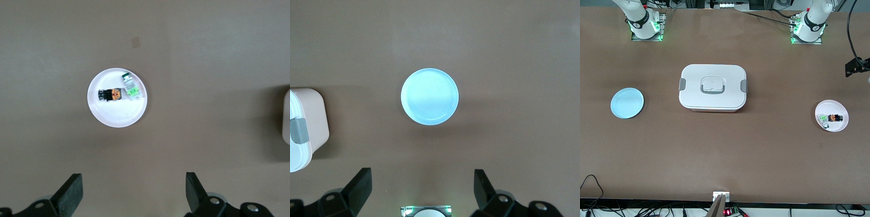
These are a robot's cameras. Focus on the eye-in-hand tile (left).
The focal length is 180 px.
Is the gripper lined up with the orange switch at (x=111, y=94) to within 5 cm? no
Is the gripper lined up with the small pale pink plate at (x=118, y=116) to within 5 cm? no
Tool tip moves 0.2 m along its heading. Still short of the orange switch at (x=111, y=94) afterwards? yes
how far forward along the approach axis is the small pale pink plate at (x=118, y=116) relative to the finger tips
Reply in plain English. Only counting the approach direction, the small pale pink plate at (x=118, y=116) is forward of the fingertip plane by 0.407 m.
